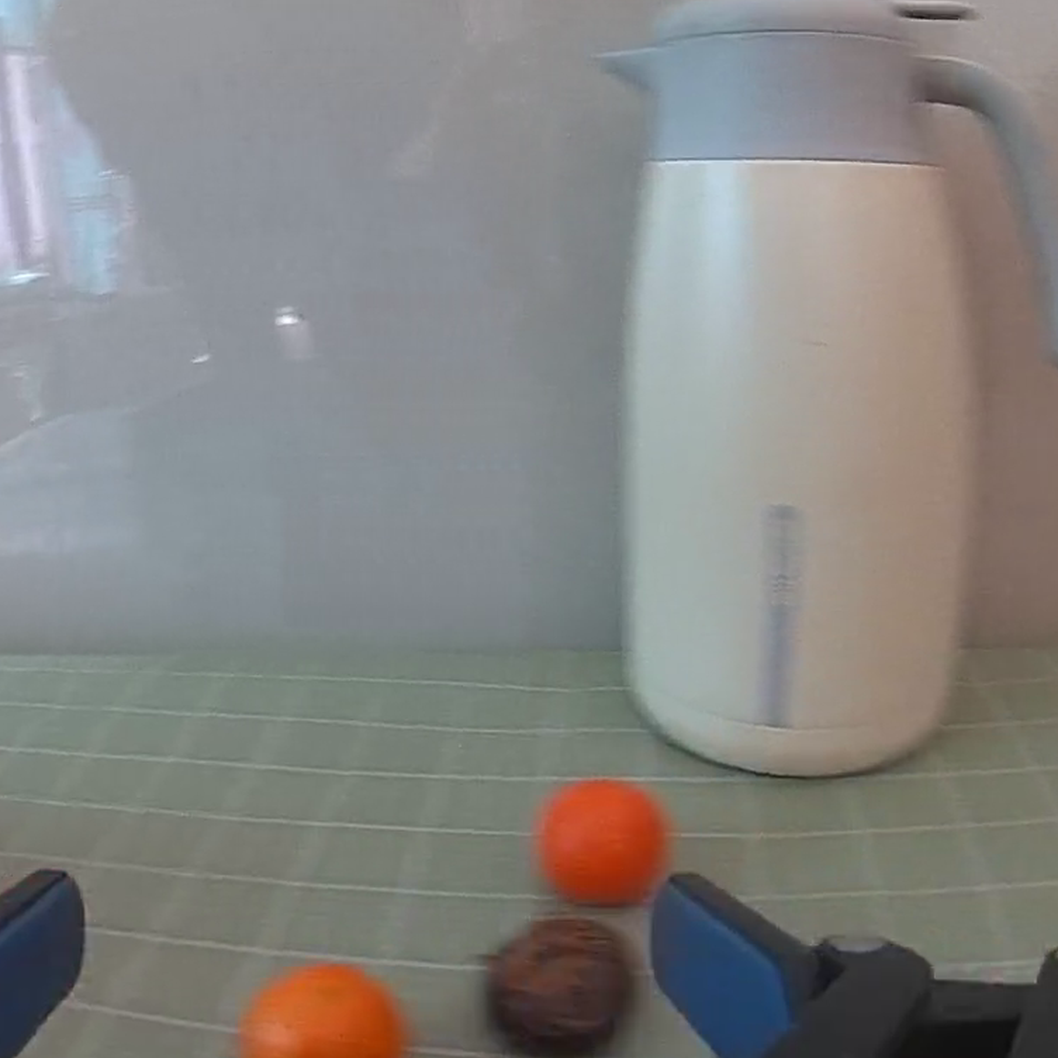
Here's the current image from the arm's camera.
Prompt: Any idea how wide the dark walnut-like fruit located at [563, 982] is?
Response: 3.7 cm wide.

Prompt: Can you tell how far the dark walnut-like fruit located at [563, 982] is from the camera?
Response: That's 24.2 cm.

